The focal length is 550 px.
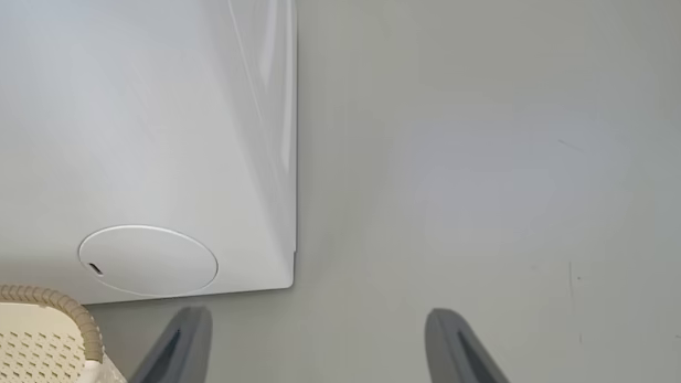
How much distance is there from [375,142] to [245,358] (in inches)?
10.01

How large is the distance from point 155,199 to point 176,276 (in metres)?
0.10

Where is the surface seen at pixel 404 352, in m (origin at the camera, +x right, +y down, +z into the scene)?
(0.052, 0.127, 0.421)

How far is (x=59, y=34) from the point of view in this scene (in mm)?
251

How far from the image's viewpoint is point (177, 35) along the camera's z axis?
257 mm

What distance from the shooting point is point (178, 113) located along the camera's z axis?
0.968 feet

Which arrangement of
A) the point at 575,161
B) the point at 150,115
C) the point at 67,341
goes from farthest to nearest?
the point at 575,161, the point at 67,341, the point at 150,115

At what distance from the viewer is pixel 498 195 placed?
1.655ft

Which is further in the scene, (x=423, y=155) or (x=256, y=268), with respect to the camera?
(x=423, y=155)

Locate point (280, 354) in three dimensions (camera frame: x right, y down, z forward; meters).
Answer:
(-0.047, 0.134, 0.432)

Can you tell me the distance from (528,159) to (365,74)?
0.21 m

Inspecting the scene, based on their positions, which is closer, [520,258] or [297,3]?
[520,258]

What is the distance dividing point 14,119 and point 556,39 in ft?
1.82

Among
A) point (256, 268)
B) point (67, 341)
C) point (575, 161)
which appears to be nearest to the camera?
point (67, 341)

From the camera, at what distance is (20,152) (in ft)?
1.01

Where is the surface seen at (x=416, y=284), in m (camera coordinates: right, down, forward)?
(0.066, 0.079, 0.458)

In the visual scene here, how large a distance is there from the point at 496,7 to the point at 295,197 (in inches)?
14.01

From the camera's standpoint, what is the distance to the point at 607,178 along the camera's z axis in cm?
50.2

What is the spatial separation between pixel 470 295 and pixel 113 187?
0.29 metres

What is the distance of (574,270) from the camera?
0.45m

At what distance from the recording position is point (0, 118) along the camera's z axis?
0.938ft

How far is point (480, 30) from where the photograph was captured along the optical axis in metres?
0.66

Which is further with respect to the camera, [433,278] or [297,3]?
[297,3]
